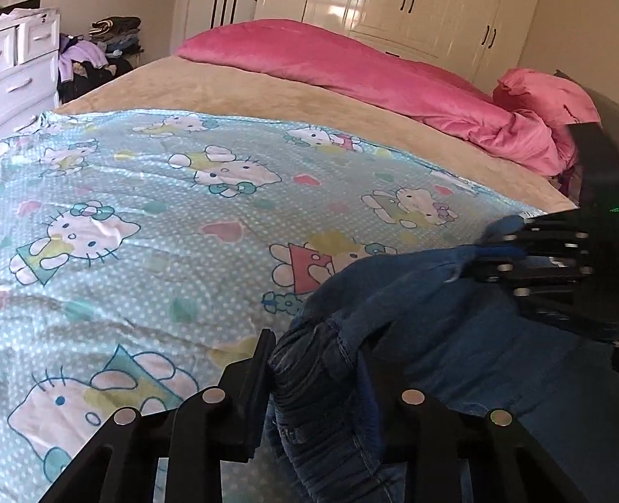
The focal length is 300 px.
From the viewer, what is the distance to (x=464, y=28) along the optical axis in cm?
177.9

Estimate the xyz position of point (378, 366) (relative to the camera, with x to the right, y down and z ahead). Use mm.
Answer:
(23, 39, 93)

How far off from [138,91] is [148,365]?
2.066 feet

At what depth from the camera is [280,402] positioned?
0.104 meters

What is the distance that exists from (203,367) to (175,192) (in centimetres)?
18.0

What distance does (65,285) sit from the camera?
6.47 inches

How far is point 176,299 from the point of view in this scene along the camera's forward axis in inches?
7.29

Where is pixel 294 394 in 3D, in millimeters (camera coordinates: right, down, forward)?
(-6, 54, 104)

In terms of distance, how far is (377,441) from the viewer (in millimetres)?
64

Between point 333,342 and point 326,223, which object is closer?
point 333,342

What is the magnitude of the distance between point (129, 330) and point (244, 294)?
0.083 meters

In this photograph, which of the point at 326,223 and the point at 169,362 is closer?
the point at 169,362

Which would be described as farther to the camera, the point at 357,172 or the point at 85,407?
the point at 357,172

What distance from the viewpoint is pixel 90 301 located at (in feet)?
0.536

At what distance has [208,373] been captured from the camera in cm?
15.4

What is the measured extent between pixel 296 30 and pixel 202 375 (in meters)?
1.165

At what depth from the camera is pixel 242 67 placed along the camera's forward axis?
0.827 meters

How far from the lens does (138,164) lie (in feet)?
0.957

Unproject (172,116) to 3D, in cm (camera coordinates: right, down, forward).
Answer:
(-21.9, -21.8, 40.8)

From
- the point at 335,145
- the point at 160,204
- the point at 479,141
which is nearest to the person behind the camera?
the point at 160,204

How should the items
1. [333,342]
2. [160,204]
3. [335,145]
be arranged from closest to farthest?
1. [333,342]
2. [160,204]
3. [335,145]

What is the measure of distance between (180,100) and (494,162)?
0.753m

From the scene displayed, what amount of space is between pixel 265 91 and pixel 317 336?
0.663 metres
